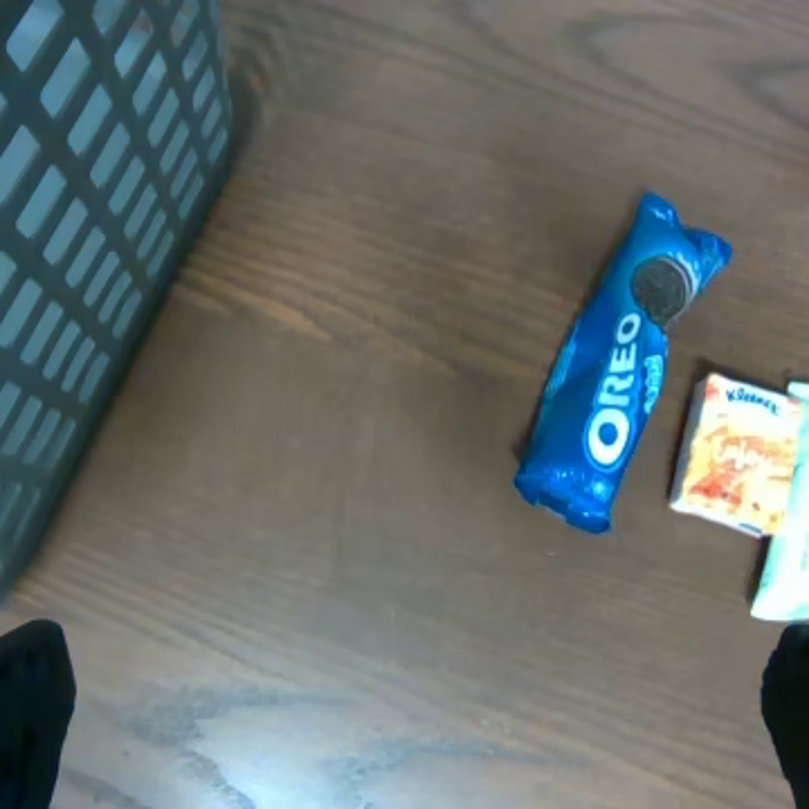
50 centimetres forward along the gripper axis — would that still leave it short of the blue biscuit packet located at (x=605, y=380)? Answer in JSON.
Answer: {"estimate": false}
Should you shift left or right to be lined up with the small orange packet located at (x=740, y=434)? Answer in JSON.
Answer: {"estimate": "right"}
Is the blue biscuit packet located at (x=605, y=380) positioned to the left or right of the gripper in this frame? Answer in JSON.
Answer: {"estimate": "right"}
